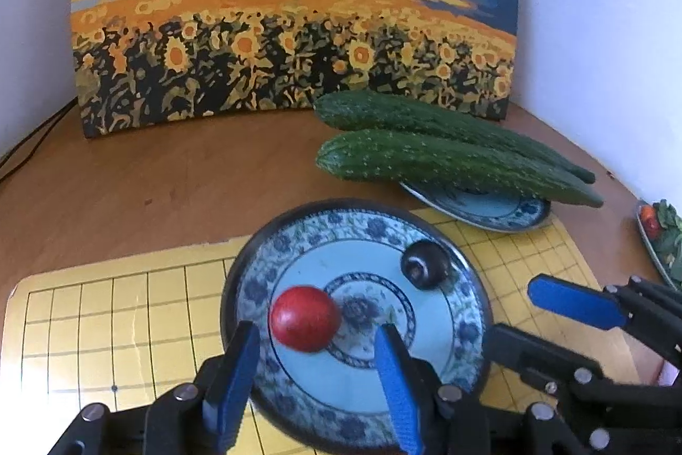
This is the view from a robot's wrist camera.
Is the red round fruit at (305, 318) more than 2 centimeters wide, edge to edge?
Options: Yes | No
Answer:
Yes
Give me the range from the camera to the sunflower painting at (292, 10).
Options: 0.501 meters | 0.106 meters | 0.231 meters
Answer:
0.231 meters
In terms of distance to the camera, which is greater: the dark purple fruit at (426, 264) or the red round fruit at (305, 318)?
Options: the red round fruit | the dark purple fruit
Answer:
the dark purple fruit
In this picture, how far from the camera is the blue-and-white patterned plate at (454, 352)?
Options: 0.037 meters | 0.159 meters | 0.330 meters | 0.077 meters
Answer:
0.159 meters
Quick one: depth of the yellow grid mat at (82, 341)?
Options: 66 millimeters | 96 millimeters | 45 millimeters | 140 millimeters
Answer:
140 millimeters
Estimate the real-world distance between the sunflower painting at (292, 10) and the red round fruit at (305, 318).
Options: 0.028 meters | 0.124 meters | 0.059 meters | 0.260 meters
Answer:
0.260 meters
